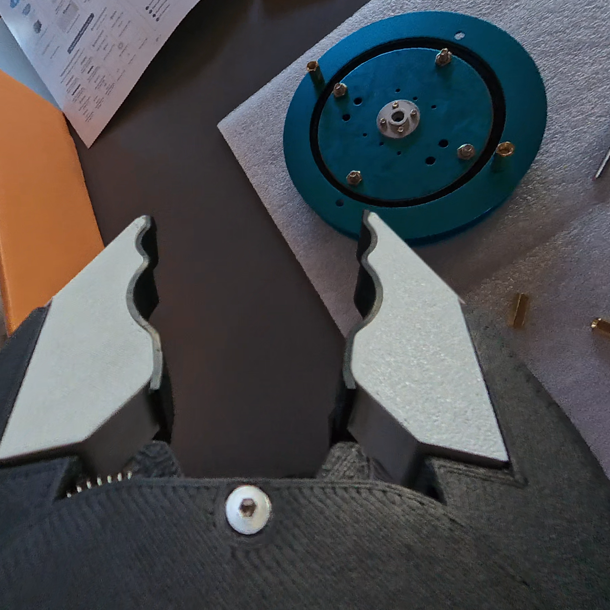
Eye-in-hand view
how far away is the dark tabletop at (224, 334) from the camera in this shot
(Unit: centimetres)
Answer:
23.1 cm
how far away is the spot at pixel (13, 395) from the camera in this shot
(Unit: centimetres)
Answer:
6.7 cm
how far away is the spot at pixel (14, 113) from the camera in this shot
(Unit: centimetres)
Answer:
22.3 cm
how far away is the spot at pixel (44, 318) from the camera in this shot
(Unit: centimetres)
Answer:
8.1 cm
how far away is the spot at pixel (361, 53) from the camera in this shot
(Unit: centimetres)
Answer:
18.7 cm
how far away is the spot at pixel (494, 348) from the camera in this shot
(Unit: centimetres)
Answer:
8.6 cm
